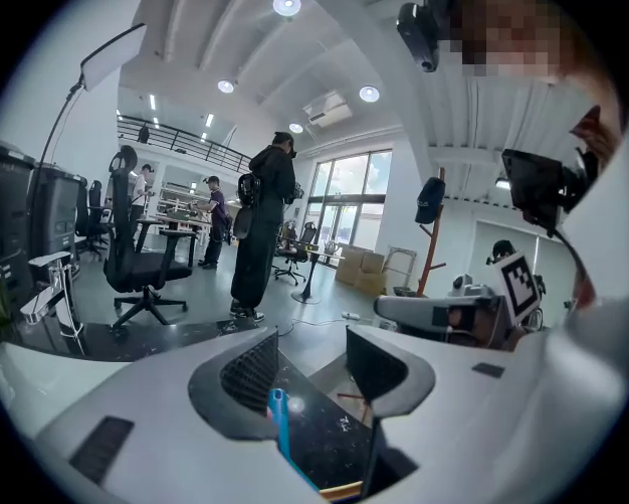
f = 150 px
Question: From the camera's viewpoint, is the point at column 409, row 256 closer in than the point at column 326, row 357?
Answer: no

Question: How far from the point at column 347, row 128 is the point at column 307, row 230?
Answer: 14.7 feet

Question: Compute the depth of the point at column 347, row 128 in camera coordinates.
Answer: 14.6 feet

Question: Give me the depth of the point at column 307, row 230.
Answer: 9.5 feet

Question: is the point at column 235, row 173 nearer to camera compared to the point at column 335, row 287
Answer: no

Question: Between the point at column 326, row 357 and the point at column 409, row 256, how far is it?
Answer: 10.8 feet

